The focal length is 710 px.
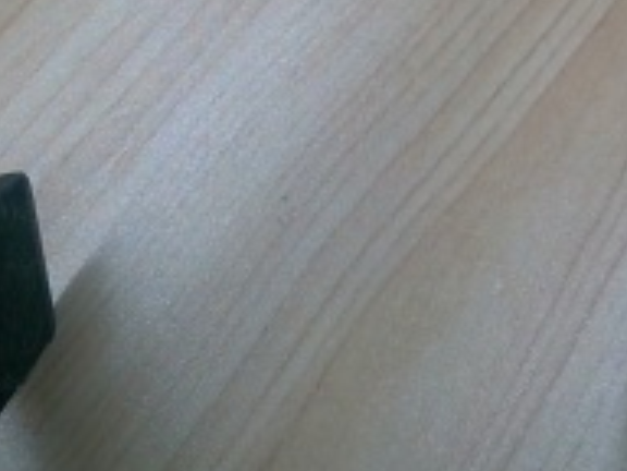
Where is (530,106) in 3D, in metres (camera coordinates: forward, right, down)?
(0.107, 0.033, -0.020)

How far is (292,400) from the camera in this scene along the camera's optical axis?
0.093m

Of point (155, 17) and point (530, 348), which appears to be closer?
point (530, 348)

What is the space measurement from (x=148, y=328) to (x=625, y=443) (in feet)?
0.211

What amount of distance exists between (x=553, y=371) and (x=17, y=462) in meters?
0.070

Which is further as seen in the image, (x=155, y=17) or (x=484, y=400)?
(x=155, y=17)

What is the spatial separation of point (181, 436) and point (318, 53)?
0.197ft

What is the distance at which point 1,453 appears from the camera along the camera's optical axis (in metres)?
0.093

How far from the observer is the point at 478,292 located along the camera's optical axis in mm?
97

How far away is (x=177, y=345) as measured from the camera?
0.097 meters

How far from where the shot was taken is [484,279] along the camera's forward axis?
9.8cm

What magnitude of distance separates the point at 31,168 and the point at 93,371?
3.2 centimetres

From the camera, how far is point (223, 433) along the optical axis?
9.2 centimetres

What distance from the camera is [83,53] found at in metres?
0.113

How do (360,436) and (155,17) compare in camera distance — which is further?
(155,17)

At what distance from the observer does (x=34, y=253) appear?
0.083 metres

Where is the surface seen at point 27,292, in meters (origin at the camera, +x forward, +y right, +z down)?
(0.082, -0.032, 0.006)

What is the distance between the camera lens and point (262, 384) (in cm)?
9.4

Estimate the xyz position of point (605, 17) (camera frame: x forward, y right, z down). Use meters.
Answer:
(0.112, 0.047, -0.035)

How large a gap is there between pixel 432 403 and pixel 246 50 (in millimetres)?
61
